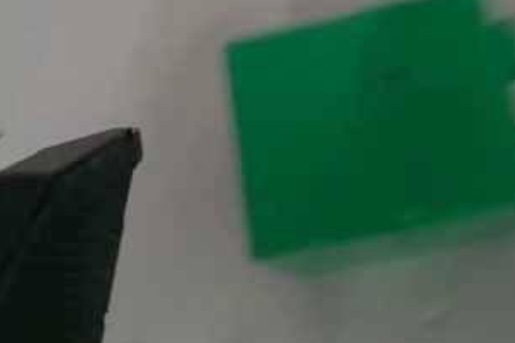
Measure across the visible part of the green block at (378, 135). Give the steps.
Physical size ≈ 3.9 cm
Opposite edges: (240, 168), (513, 103)
Size in pixels = sqrt((513 - 240)^2 + (168 - 103)^2) = 281 px
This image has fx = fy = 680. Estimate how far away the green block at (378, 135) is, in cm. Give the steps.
Depth = focal length * physical size / size in pixels = 680 * 3.9 / 281 = 9.4 cm
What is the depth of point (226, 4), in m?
0.134
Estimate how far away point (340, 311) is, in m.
0.113
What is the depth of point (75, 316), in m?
0.076
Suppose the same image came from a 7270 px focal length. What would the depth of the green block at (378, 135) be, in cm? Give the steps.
Depth = focal length * physical size / size in pixels = 7270 * 3.9 / 281 = 100.9 cm
